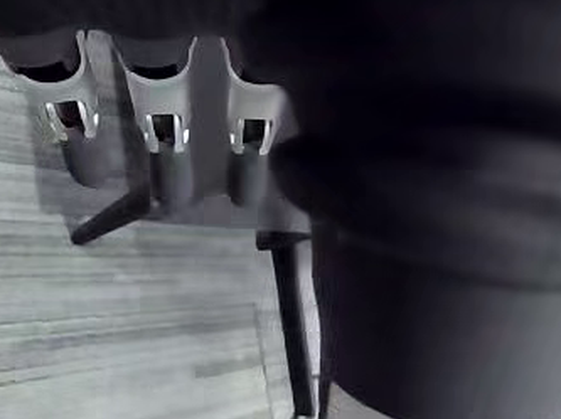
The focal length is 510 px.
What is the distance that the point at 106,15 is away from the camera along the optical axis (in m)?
0.086

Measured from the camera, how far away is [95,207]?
72.1 centimetres

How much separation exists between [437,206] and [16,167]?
70.2cm

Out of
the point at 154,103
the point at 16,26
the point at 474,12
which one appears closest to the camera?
the point at 474,12

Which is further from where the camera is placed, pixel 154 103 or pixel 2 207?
pixel 2 207

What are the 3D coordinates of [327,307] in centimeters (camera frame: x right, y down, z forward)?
(0.6, 1.3, 6.7)

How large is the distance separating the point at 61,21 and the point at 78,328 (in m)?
0.644

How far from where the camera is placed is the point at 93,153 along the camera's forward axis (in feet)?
0.502

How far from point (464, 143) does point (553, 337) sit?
26mm

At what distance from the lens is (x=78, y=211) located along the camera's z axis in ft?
2.306

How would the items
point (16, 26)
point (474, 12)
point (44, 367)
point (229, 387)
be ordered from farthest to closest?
point (229, 387) → point (44, 367) → point (16, 26) → point (474, 12)

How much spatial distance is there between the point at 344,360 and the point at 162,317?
0.730 m

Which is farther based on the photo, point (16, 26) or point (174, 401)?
point (174, 401)

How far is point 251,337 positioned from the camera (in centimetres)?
87.7

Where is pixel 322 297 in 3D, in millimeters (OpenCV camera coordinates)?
(6, 12, 67)

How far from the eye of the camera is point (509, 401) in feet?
0.191

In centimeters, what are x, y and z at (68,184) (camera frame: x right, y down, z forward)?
(-29.1, -3.3, 70.3)

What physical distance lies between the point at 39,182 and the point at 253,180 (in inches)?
23.47

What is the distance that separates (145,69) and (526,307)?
0.359 feet

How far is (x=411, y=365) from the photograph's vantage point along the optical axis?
59mm

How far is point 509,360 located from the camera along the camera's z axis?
58 mm

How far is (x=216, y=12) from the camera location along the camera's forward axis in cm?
7.9
